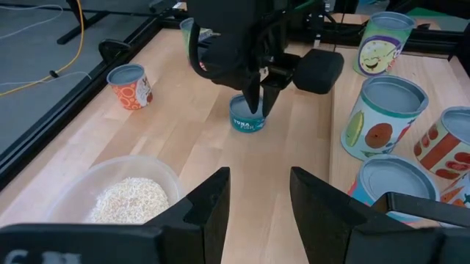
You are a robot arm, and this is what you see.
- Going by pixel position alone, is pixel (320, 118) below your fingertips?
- No
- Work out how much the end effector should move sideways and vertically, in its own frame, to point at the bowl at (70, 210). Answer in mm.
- 209 millimeters to the left, 126 millimeters down
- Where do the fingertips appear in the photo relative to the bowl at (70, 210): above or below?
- Above
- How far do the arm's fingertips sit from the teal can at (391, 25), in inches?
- Approx. 15.2 inches
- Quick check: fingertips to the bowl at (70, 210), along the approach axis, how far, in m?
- Approx. 0.136 meters
